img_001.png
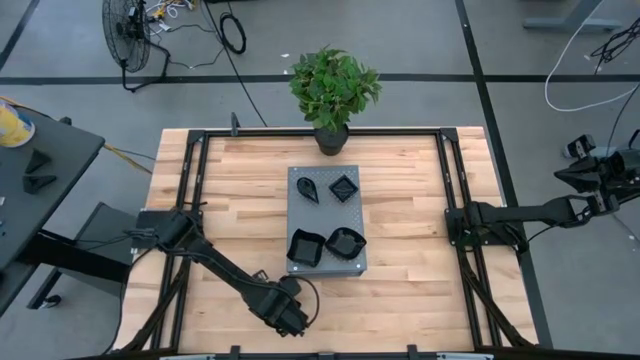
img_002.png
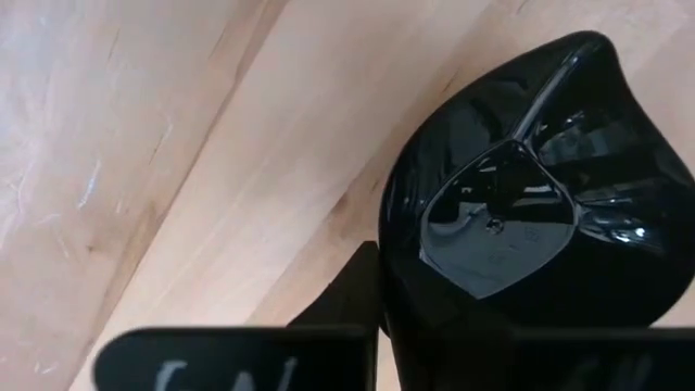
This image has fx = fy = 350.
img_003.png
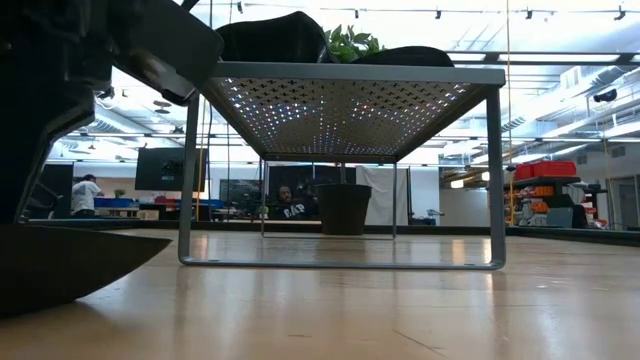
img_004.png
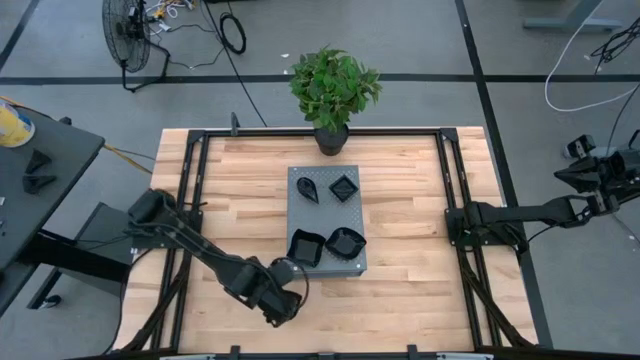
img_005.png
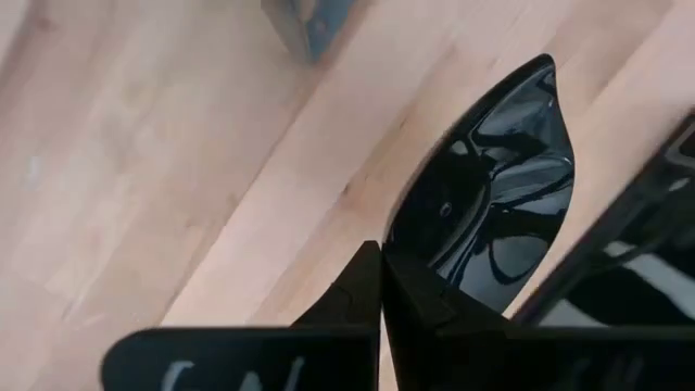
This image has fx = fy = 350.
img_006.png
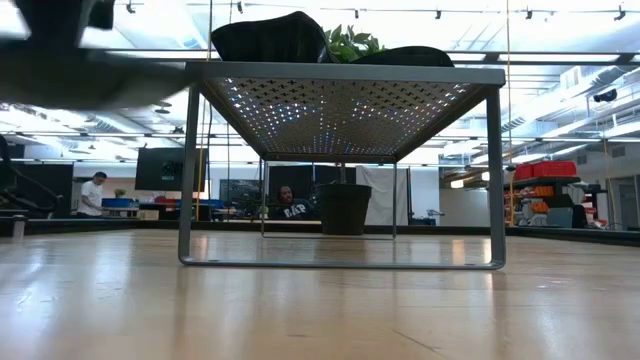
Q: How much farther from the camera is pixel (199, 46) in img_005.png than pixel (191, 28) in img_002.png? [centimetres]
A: 8.2 cm
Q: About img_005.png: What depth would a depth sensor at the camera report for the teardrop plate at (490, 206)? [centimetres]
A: 11.1 cm
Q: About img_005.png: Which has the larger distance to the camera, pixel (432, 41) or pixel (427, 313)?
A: pixel (432, 41)
